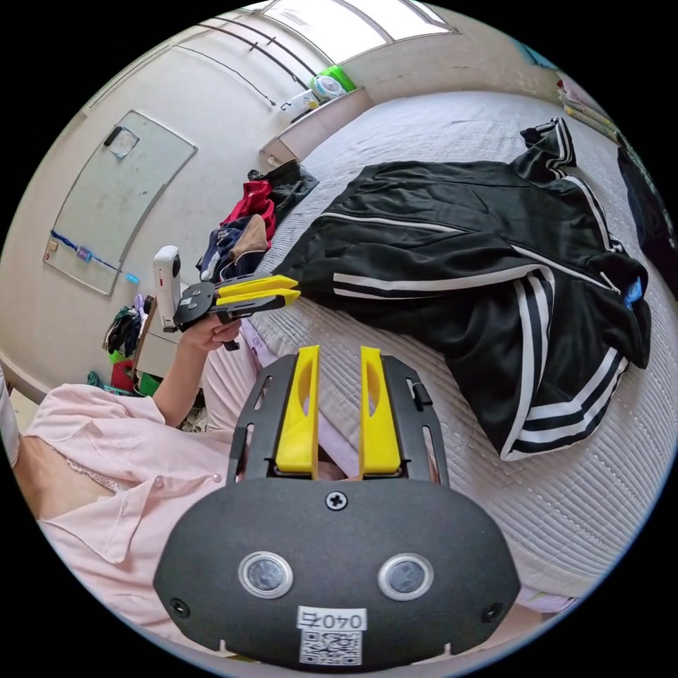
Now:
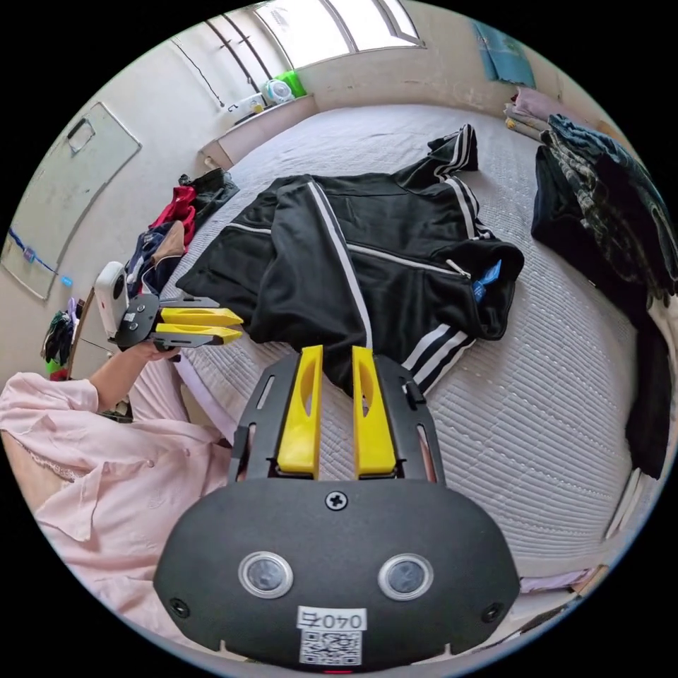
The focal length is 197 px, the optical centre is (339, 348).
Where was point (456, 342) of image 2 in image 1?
[621, 370]
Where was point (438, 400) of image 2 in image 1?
[599, 435]
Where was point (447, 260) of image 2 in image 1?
[600, 272]
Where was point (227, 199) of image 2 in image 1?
[307, 191]
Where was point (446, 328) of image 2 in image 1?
[614, 352]
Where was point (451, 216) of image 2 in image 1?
[586, 221]
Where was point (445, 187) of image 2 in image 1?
[570, 185]
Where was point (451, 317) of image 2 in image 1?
[617, 340]
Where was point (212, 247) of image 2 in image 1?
[307, 239]
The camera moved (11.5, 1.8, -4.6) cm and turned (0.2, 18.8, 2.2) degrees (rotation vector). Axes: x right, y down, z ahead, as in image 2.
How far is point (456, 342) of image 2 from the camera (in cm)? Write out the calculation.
Same point in image 1: (621, 370)
Lens distortion: too large to triangulate
Depth ≈ 18.7 cm
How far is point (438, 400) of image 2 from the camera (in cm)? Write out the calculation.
Same point in image 1: (599, 435)
Lens distortion: too large to triangulate
Depth ≈ 19.3 cm
